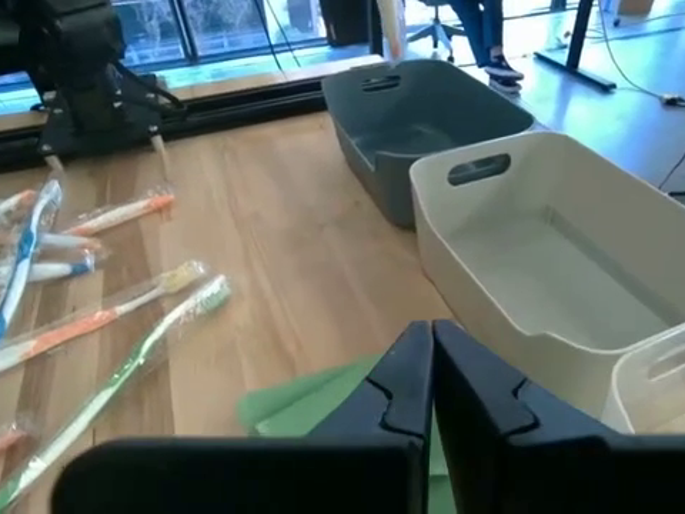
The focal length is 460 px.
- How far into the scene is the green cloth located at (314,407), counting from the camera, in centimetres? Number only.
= 26.1
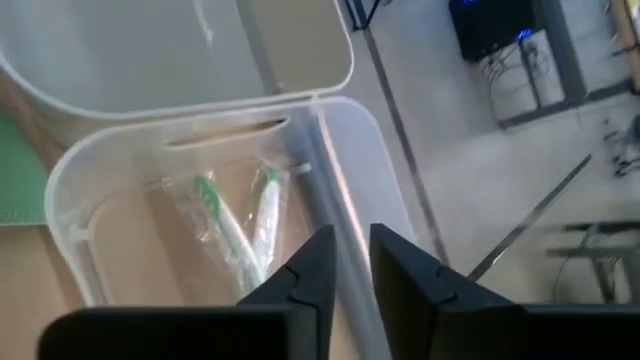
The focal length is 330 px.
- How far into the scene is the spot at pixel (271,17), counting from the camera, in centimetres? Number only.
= 20.4
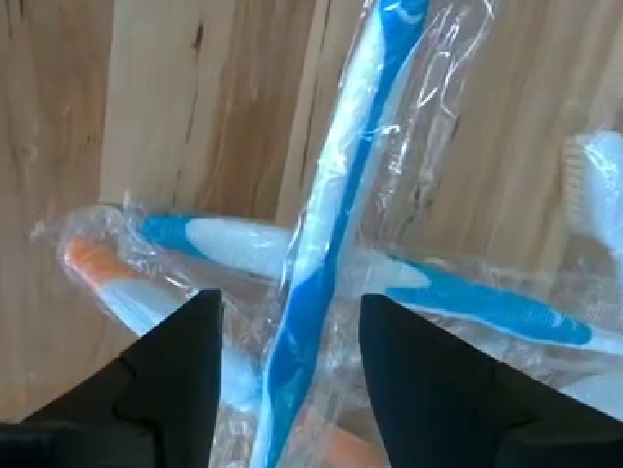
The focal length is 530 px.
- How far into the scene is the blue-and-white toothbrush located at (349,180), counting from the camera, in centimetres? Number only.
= 11.6
